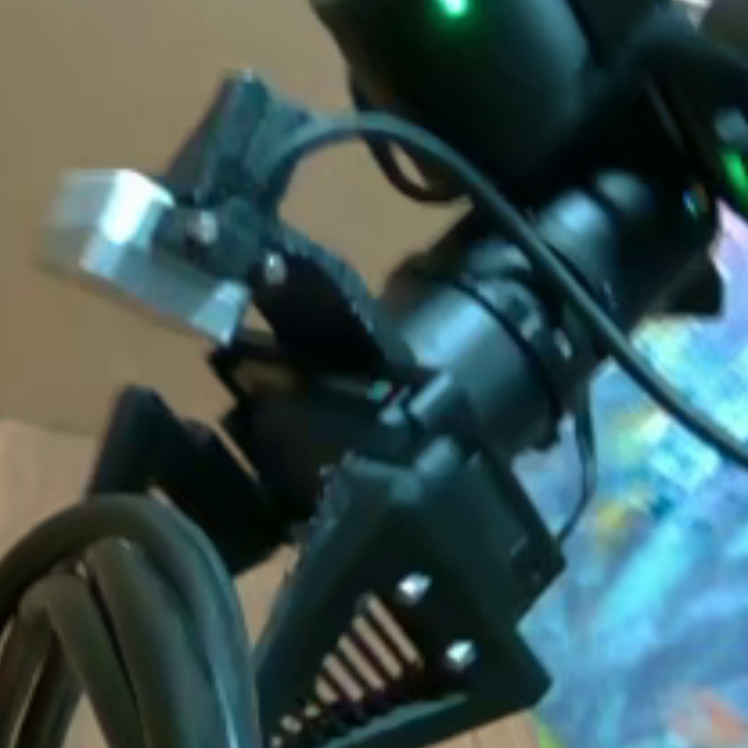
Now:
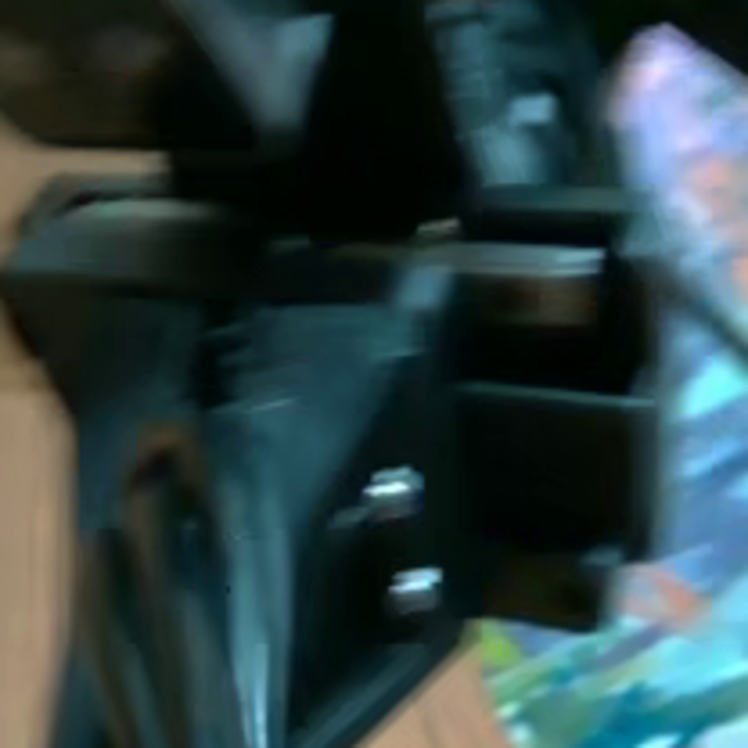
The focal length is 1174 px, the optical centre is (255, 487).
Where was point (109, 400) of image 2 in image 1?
moved
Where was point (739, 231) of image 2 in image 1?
out of view
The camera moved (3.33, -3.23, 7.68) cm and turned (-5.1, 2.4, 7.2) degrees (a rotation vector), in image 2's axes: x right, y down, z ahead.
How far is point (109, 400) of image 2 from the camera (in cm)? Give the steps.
Same point in image 1: it moved, so can't triangulate
Depth: about 15.6 cm
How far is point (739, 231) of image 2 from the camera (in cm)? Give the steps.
Same point in image 1: out of view, so can't triangulate
Depth: about 92.5 cm
